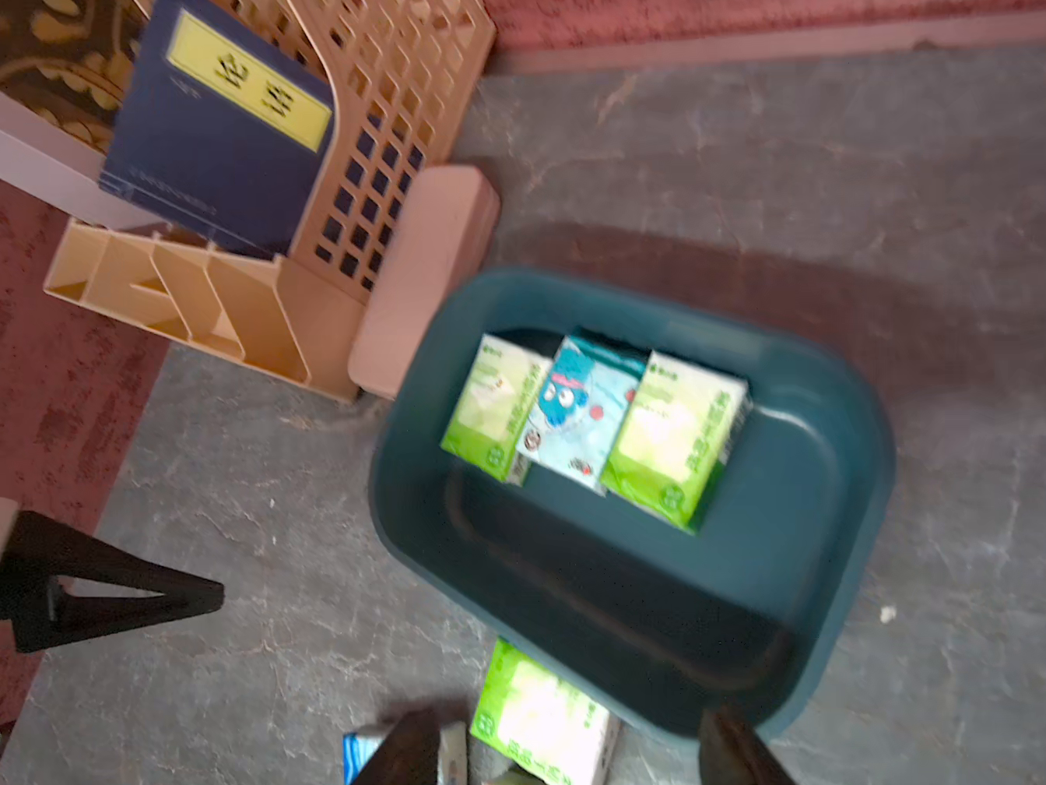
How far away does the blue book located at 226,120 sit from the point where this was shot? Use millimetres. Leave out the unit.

354

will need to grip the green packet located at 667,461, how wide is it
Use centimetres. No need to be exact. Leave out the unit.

5

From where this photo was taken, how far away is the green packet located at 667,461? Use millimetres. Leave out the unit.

263

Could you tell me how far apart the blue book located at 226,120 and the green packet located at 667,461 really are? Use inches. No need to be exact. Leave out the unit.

14

